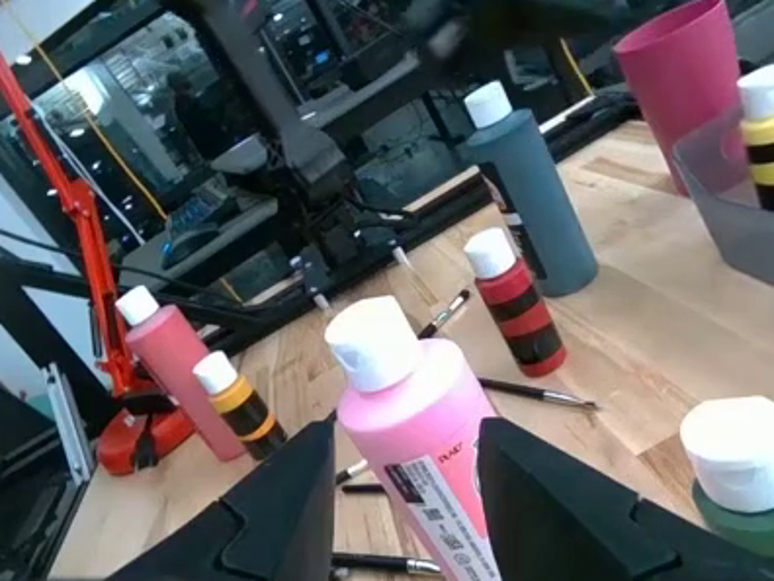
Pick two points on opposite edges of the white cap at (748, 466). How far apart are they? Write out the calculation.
Actual size ~ 3.2 cm
Edge pixels: (721, 399), (766, 510)
Apparent size = sqrt((766 - 721)**2 + (510 - 399)**2) = 120 px
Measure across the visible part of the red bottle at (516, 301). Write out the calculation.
Actual size ~ 3.2 cm
Edge pixels: (490, 314), (536, 292)
Apparent size = sqrt((536 - 490)**2 + (314 - 292)**2) = 51 px
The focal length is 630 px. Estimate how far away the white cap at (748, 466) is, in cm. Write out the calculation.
Depth = focal length * actual size / apparent size = 630 * 3.2 / 120 = 16.8 cm
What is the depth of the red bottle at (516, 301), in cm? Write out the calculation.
Depth = focal length * actual size / apparent size = 630 * 3.2 / 51 = 39.5 cm
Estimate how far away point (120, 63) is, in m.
3.687
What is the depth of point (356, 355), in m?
0.205
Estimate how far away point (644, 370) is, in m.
0.372
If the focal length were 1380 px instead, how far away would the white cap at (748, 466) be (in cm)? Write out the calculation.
Depth = focal length * actual size / apparent size = 1380 * 3.2 / 120 = 36.8 cm
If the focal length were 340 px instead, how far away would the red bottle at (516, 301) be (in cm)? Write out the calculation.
Depth = focal length * actual size / apparent size = 340 * 3.2 / 51 = 21.3 cm
